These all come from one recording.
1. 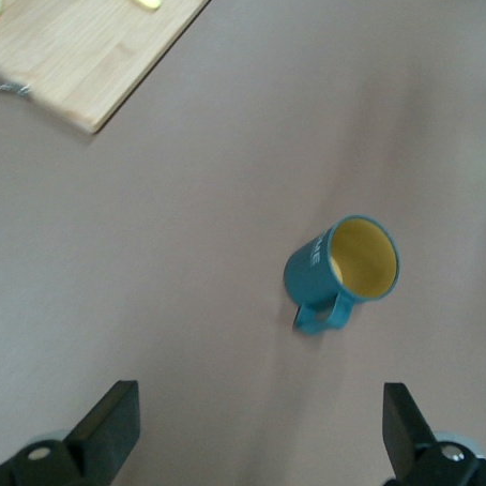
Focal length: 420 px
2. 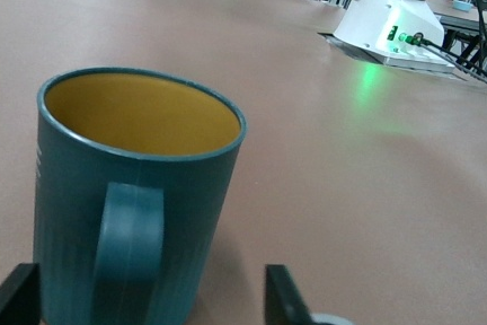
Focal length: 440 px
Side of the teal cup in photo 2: left.
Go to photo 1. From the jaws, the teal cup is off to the right as seen in the photo.
